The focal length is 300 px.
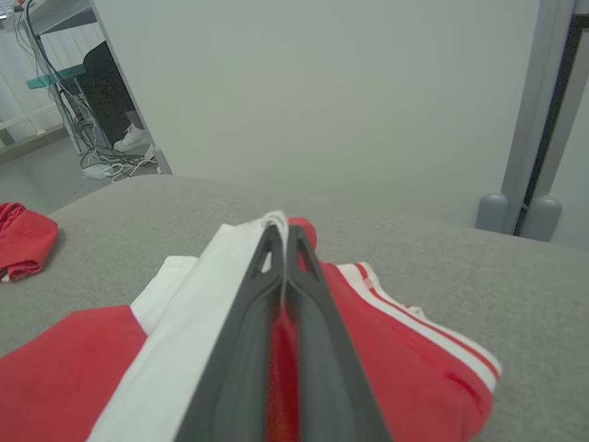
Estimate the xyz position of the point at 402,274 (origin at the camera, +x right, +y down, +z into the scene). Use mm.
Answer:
(86, 42, 242)

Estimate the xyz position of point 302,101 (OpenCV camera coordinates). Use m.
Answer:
(0.015, -0.238, 0.599)

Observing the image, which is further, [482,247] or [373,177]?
[373,177]

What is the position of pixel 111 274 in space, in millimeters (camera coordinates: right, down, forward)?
(-177, 51, 285)

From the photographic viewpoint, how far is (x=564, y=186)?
0.441 metres

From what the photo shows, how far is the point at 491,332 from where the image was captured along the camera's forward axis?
187mm

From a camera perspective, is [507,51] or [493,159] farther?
[493,159]

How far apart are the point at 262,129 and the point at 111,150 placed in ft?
4.963

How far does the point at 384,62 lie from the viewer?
1.556ft

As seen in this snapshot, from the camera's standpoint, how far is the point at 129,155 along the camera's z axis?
179.8 cm

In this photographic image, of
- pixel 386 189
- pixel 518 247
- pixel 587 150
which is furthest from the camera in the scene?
pixel 386 189

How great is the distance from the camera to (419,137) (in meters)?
0.505

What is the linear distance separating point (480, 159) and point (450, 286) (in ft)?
1.099

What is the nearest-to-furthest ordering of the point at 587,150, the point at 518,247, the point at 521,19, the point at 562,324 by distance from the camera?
the point at 562,324
the point at 518,247
the point at 521,19
the point at 587,150

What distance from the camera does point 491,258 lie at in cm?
24.8

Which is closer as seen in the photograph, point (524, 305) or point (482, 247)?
point (524, 305)

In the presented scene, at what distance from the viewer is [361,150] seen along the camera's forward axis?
1.910 ft

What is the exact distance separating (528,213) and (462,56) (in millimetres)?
268

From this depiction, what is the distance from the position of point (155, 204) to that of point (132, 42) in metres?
0.649

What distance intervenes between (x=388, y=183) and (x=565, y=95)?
280 mm

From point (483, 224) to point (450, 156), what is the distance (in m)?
0.130

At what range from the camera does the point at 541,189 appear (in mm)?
461

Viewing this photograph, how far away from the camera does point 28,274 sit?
305 mm
